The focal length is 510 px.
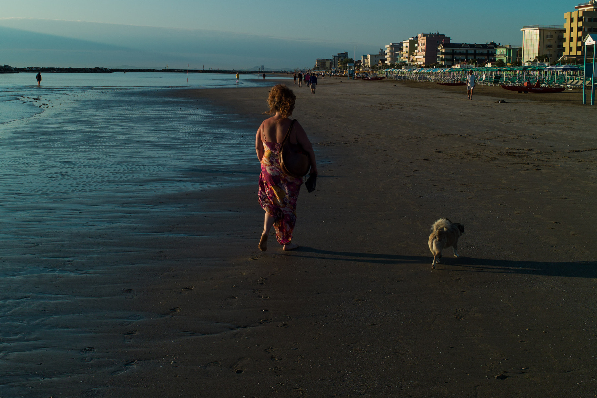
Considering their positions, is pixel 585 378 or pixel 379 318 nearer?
pixel 585 378

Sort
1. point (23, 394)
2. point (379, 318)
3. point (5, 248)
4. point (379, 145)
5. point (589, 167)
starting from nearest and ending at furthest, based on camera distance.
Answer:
point (23, 394) < point (379, 318) < point (5, 248) < point (589, 167) < point (379, 145)

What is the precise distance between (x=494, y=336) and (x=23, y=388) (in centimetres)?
266

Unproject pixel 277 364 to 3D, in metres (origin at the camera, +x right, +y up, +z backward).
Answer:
(-0.12, -0.92, -2.85)

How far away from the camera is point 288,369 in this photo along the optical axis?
2.81 meters

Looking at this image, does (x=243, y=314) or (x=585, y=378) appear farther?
(x=243, y=314)

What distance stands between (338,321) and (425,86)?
5321cm

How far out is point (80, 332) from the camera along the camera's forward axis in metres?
3.20

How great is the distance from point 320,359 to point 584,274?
2525 mm

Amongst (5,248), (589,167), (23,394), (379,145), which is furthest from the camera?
(379,145)

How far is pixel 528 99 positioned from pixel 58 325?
92.7 ft

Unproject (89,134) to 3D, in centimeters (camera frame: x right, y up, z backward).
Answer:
(-570, 177, -1403)

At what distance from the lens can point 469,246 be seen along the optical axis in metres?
4.80

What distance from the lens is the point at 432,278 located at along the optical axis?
4.11 metres

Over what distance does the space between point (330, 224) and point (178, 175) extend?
140 inches

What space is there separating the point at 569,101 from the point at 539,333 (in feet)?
87.0

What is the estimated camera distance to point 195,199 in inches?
265

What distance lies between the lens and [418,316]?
11.3 feet

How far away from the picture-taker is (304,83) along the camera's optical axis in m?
76.7

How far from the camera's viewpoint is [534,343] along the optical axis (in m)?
3.07

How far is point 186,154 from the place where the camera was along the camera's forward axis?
1046cm

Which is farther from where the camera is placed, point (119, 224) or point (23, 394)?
point (119, 224)

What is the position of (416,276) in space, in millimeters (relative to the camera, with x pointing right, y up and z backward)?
(960, -633, -4143)
